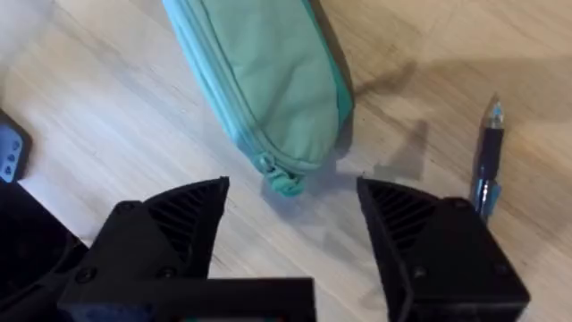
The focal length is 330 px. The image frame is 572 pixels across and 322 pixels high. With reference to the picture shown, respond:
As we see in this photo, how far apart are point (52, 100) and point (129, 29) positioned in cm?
13.0

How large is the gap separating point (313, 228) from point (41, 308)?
0.794 ft

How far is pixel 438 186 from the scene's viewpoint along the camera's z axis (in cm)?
23.7

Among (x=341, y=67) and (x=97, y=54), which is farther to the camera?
(x=97, y=54)

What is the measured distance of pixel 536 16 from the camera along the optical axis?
196mm

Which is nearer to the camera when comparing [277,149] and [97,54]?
[277,149]

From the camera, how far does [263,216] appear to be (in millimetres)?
291

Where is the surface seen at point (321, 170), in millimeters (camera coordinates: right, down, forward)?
(25, 11, 263)

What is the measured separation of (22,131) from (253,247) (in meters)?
0.294

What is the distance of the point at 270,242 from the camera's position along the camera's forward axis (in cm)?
29.4

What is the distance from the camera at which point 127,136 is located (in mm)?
320

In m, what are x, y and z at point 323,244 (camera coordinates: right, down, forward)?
(0.029, 0.075, 0.277)

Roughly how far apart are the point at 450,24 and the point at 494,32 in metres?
0.026

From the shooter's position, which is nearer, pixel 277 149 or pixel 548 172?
pixel 277 149

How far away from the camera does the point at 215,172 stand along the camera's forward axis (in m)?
0.296

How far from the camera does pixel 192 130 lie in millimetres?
294

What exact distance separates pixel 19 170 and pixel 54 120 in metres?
0.086

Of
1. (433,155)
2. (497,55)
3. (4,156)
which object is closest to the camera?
(497,55)

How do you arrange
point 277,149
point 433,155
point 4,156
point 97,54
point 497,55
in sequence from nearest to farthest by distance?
1. point 277,149
2. point 497,55
3. point 433,155
4. point 97,54
5. point 4,156

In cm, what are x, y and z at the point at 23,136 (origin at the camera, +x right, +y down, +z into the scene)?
(-29.5, -2.2, 36.1)

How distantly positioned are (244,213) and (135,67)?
0.166 metres

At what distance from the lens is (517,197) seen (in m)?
0.221

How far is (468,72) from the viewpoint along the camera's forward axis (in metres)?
0.214
